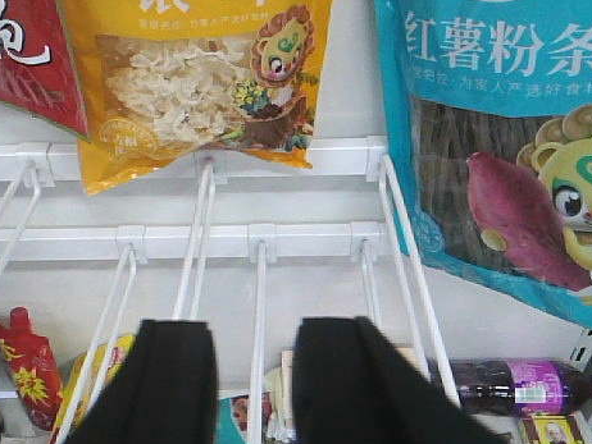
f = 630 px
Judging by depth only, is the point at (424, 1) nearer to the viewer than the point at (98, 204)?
yes
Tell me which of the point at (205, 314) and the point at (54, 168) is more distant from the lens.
the point at (205, 314)
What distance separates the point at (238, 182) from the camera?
roughly 566 mm
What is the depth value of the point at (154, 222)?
roughly 594 mm
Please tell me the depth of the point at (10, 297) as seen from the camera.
roughly 660 mm
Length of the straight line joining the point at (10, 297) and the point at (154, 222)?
roughly 198 mm
